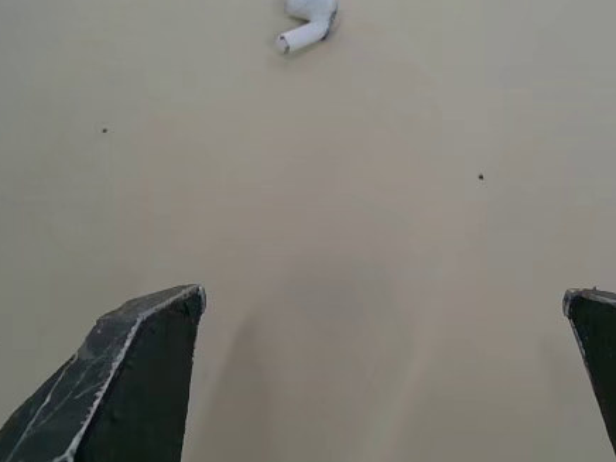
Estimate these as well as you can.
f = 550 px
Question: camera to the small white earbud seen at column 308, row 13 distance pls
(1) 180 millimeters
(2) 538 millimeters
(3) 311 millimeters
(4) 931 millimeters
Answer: 1

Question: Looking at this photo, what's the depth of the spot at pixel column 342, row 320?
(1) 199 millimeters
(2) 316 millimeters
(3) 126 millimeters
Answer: 3

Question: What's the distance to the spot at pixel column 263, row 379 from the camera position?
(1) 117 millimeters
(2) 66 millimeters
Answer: 1

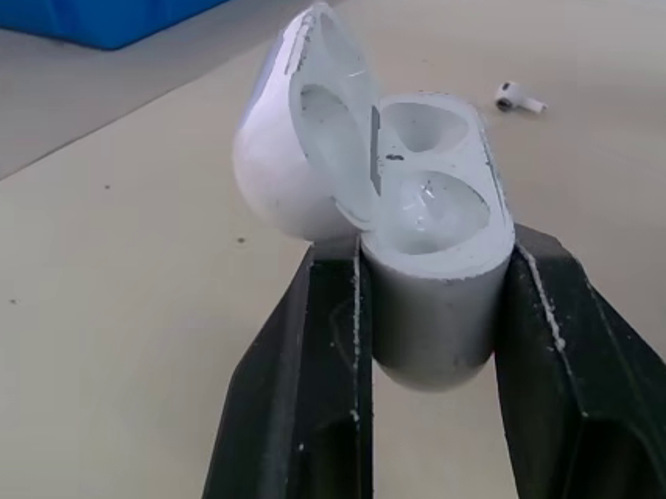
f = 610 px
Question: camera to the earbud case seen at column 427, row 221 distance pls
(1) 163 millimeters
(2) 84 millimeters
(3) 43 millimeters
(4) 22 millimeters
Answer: 2

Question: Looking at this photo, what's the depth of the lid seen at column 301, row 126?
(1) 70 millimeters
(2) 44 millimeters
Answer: 1

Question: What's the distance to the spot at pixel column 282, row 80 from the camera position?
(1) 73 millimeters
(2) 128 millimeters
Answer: 1

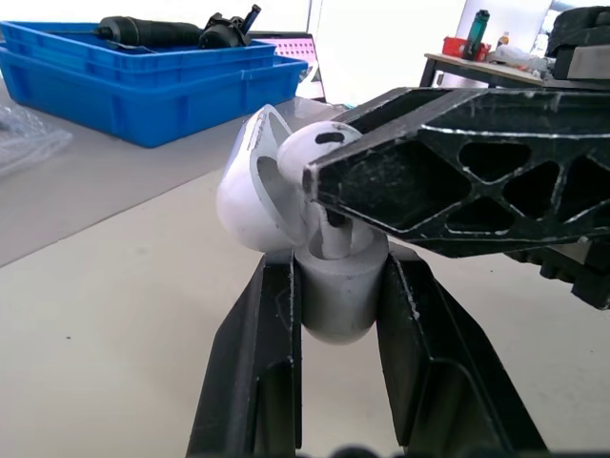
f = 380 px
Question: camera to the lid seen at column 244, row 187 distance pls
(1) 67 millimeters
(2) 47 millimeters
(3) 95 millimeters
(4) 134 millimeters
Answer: 1

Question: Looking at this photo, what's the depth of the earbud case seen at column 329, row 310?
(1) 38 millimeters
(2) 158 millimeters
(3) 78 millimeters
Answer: 3

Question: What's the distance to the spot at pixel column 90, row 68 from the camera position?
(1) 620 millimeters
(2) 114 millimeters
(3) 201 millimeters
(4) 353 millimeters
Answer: 4

